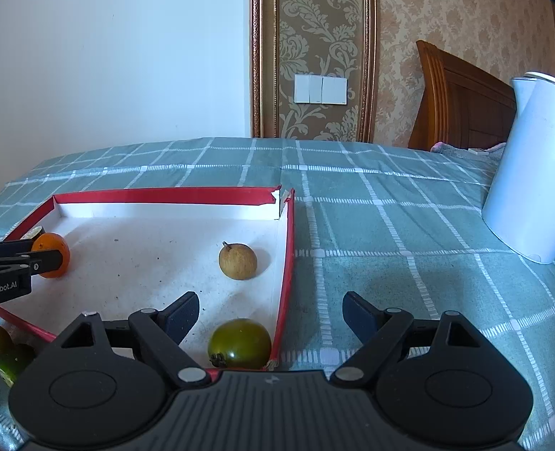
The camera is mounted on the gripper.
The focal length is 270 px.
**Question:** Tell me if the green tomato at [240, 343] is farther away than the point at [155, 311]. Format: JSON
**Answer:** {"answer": true}

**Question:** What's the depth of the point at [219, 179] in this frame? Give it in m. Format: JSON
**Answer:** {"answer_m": 0.37}

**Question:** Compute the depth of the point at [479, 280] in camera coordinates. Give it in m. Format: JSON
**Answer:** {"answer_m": 0.20}

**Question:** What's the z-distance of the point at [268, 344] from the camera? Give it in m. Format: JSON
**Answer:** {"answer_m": 0.13}

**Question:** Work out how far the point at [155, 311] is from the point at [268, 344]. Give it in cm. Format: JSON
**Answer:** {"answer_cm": 7}

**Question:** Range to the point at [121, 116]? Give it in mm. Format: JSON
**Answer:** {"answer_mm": 693}

